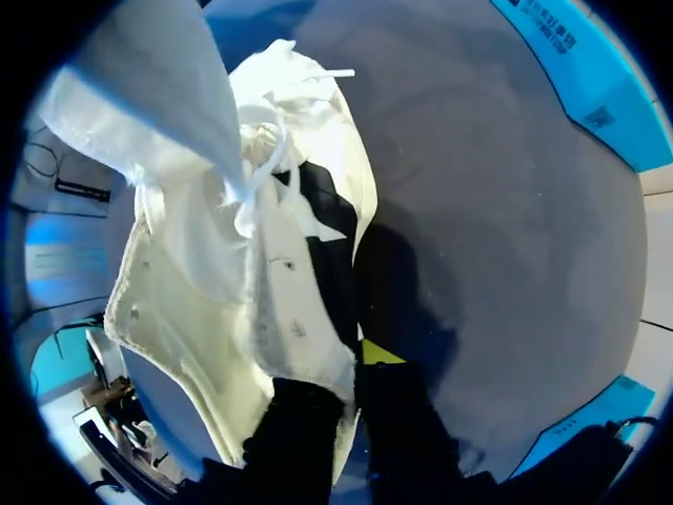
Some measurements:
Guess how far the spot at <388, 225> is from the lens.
Approximately 0.148 metres.
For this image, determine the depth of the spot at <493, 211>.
Approximately 0.141 metres.
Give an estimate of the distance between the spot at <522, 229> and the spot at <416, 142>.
Approximately 0.109 metres.
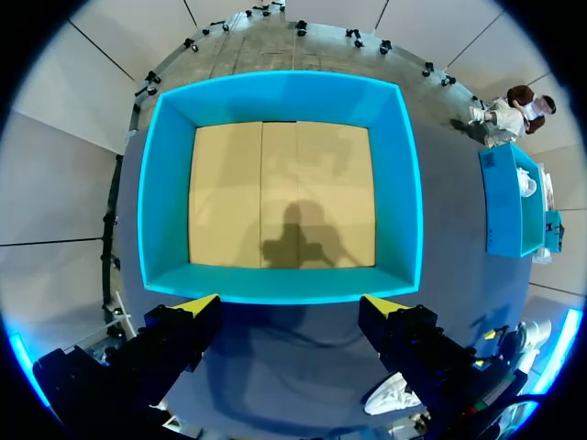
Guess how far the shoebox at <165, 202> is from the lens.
Approximately 0.263 metres.
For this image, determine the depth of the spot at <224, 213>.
Approximately 0.340 metres.
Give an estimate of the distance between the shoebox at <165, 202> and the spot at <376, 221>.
Approximately 0.370 metres.
